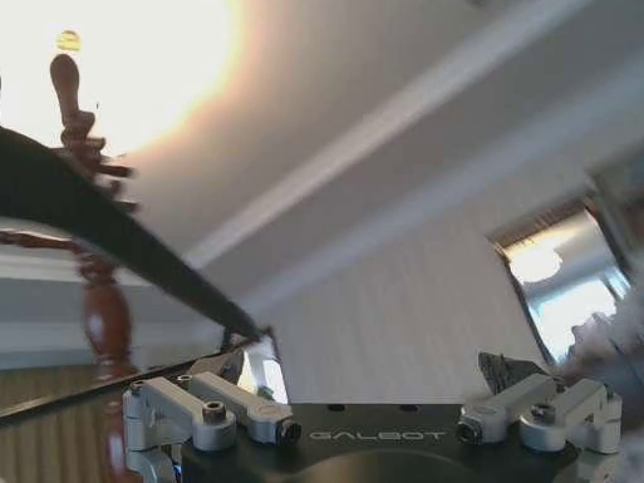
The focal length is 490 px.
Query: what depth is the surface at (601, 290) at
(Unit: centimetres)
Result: I'd say 280.8 centimetres.
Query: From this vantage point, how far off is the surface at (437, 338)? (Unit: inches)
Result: Looks like 134.0 inches.
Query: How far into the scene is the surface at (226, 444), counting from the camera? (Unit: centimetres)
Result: 11.6 centimetres from the camera.
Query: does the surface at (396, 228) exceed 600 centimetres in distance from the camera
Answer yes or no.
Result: no
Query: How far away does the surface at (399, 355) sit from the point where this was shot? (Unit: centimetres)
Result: Its depth is about 357.2 centimetres.
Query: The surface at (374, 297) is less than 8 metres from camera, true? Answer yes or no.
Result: yes
